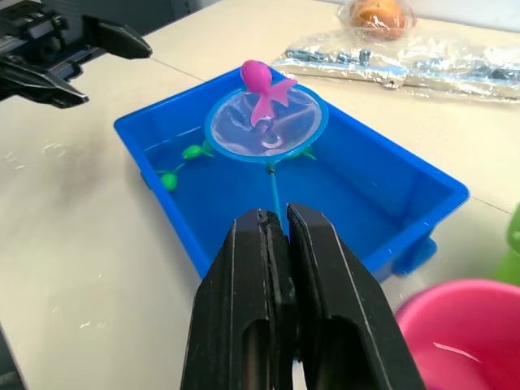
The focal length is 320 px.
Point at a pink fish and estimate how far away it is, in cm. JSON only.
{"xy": [255, 73], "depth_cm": 19.9}
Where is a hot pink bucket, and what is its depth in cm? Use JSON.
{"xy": [450, 351], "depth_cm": 21.2}
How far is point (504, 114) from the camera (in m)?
0.386
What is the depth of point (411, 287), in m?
0.248
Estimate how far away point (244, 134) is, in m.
0.185
